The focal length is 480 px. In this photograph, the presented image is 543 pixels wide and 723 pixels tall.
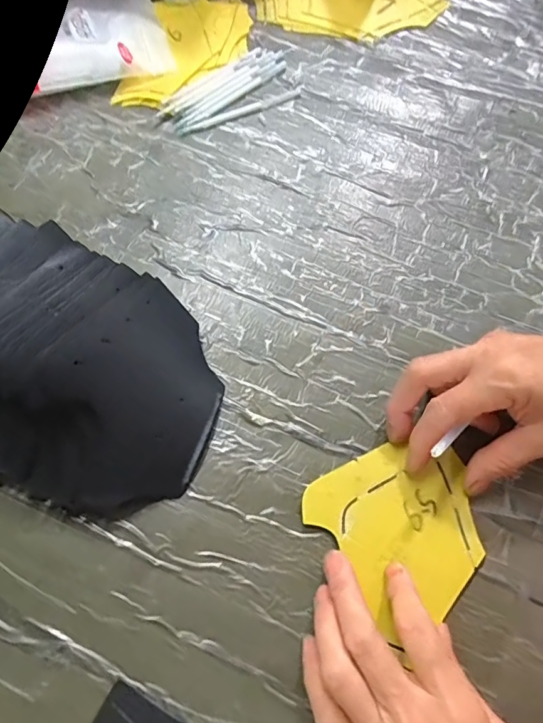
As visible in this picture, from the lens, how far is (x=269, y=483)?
304mm

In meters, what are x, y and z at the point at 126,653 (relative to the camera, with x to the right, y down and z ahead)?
(-0.081, 0.164, 0.270)

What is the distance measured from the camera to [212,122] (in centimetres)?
40.8

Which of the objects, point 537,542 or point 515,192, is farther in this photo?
point 515,192

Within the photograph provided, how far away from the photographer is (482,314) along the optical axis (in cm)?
34.7

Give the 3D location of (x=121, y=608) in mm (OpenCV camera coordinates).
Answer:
(-86, 142, 278)

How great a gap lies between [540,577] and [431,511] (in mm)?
71

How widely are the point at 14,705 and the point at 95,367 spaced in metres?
0.19

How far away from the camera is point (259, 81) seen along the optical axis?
419mm

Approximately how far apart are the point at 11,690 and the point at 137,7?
517 millimetres

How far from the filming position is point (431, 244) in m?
0.37

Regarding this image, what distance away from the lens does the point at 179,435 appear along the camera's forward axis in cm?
30.2

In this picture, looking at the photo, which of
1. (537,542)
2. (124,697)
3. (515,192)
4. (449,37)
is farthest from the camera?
(449,37)

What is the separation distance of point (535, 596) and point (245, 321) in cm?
24.7

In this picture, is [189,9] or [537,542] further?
[189,9]

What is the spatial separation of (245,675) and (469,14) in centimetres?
56.9

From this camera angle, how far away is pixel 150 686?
0.26 metres

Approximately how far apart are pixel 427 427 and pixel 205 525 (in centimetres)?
14.6

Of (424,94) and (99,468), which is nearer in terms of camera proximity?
(99,468)

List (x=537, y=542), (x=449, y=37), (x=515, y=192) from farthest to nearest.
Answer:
(x=449, y=37) > (x=515, y=192) > (x=537, y=542)

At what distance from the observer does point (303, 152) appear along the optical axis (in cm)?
39.8

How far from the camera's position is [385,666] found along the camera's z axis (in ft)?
0.75

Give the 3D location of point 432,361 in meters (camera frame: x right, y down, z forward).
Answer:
(0.095, 0.000, 0.282)
